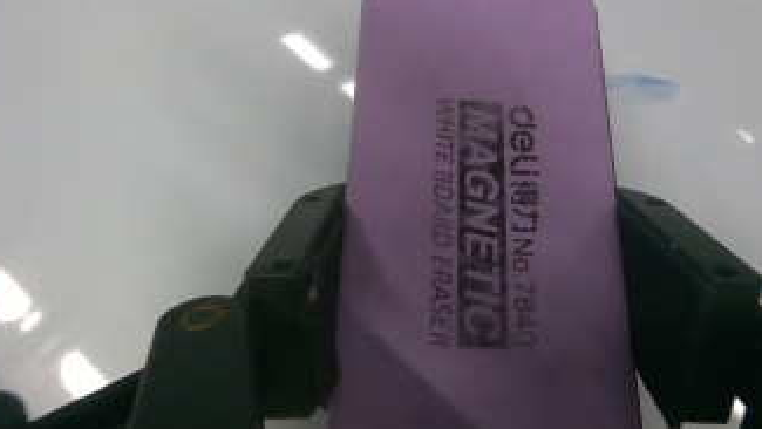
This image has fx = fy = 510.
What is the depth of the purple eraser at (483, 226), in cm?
8.0
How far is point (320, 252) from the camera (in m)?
0.072
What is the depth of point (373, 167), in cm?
8.4
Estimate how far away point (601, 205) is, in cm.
8.2
